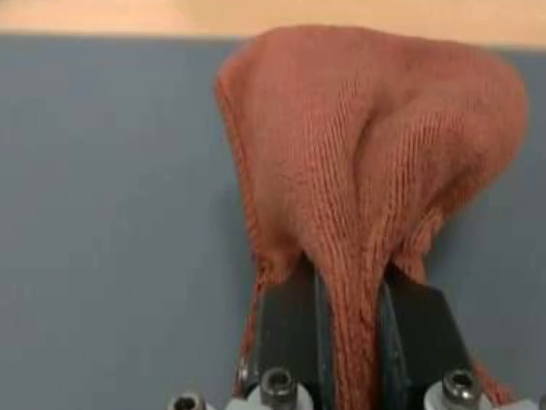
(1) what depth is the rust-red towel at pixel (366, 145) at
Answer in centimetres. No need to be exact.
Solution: 13 centimetres
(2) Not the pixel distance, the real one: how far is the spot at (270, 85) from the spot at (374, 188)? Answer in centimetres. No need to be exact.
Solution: 5 centimetres
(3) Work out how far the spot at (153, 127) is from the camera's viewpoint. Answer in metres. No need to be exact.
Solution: 0.33 metres
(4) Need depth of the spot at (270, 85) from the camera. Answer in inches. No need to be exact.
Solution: 6 inches
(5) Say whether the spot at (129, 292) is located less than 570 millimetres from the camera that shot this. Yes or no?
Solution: Yes
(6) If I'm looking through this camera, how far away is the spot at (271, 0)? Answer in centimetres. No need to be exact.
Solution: 43 centimetres
